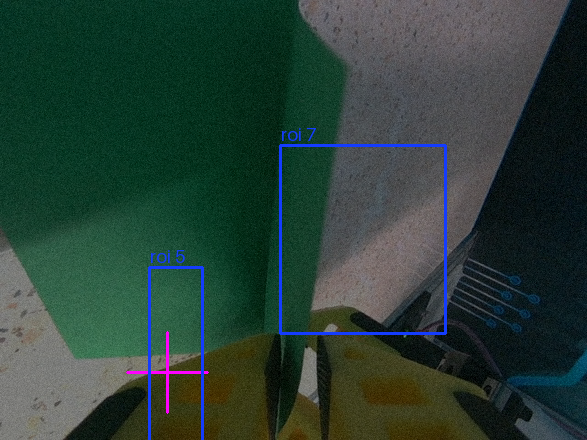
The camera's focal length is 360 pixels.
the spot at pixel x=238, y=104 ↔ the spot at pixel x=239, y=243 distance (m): 0.057
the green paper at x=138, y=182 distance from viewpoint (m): 0.104
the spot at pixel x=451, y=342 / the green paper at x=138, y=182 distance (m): 0.765
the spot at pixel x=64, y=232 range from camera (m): 0.095
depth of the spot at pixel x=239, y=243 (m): 0.148
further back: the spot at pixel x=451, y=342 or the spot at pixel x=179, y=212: spot at pixel x=451, y=342
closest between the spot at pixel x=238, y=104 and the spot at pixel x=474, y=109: spot at pixel x=238, y=104
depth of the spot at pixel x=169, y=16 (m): 0.091
